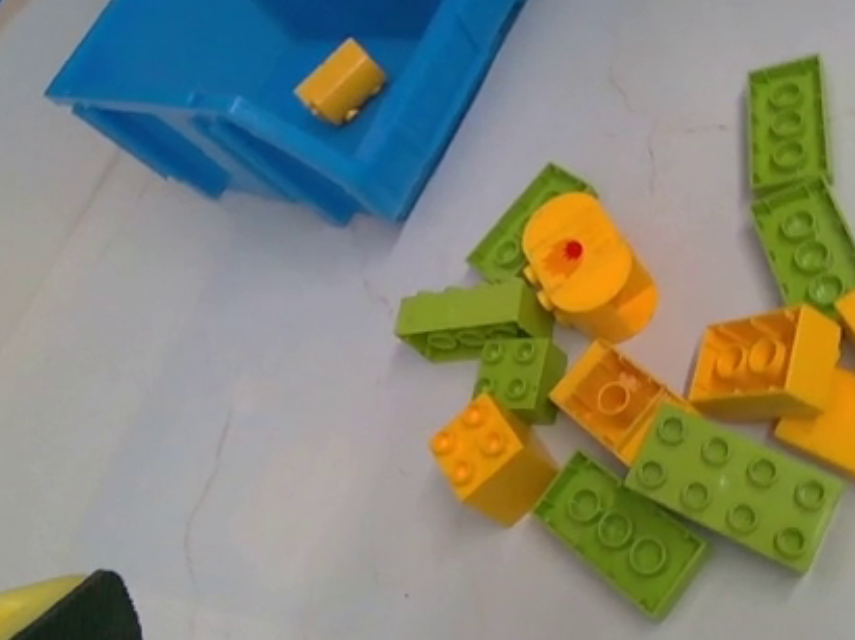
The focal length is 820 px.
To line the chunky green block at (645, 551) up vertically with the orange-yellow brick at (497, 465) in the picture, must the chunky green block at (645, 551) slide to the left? yes
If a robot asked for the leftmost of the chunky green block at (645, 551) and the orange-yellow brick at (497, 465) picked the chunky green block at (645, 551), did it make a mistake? yes
